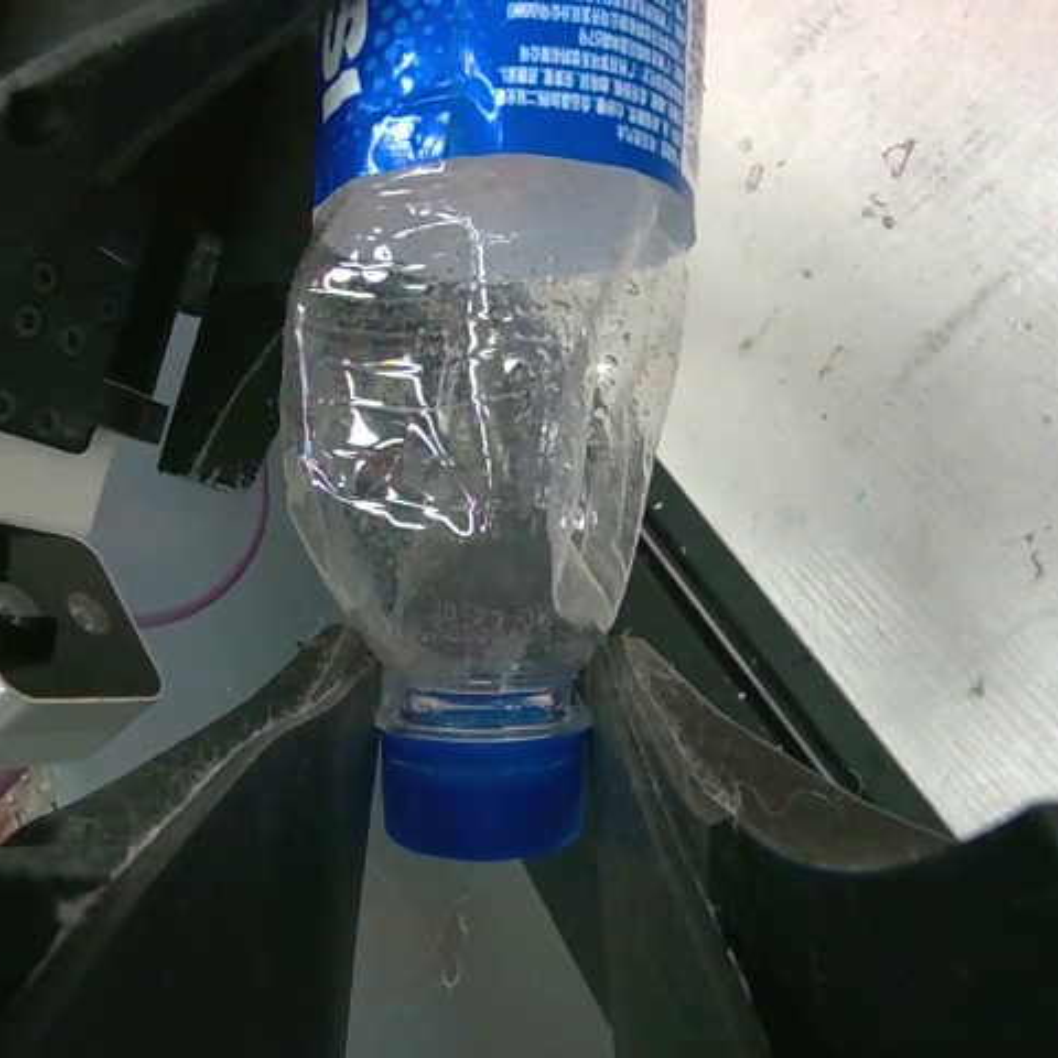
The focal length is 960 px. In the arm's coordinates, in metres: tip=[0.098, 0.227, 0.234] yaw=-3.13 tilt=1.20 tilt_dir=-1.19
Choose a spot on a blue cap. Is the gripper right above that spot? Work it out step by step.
Blue cap: pixel (486, 799)
Where the gripper would land: (961, 679)
Offset right in the image ≈ 0.015 m (measured in the arm's xy plane; from this camera angle, the point appears left of the landing spot)
Offset up in the image ≈ -0.021 m
Image right, in the arm's axes = (cos(yaw), sin(yaw)) = (cos(-3.13), sin(-3.13)) = (-1.000, -0.012)
Image up, in the arm's axes = (-sin(yaw), cos(yaw)) = (0.012, -1.000)
Move = offset right × image right + offset up × image up = 0.015 × (-1.000, -0.012) + (-0.021) × (0.012, -1.000) = (-0.015, 0.021) m
New position = tip + move = (0.098, 0.227) + (-0.015, 0.021) = (0.083, 0.248) m
Distance to move = √((-0.015)² + 0.021²) = 0.026 m
Lined up (within 0.02 m)? 0.026 ≥ 0.02, so no
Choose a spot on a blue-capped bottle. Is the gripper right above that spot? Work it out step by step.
Blue-capped bottle: pixel (486, 307)
Where the gripper would land: (961, 679)
Offset right in the image ≈ 0.026 m (measured in the arm's xy plane; from this camera angle, the point appears left of the landing spot)
Offset up in the image ≈ 0.040 m
Image right, in the arm's axes = (cos(yaw), sin(yaw)) = (cos(-3.13), sin(-3.13)) = (-1.000, -0.012)
Image up, in the arm's axes = (-sin(yaw), cos(yaw)) = (0.012, -1.000)
Move = offset right × image right + offset up × image up = 0.026 × (-1.000, -0.012) + 0.040 × (0.012, -1.000) = (-0.026, -0.040) m
New position = tip + move = (0.098, 0.227) + (-0.026, -0.040) = (0.072, 0.187) m
Distance to move = √((-0.026)² + (-0.040)²) = 0.048 m
Lined up (within 0.02 m)? 0.048 ≥ 0.02, so no
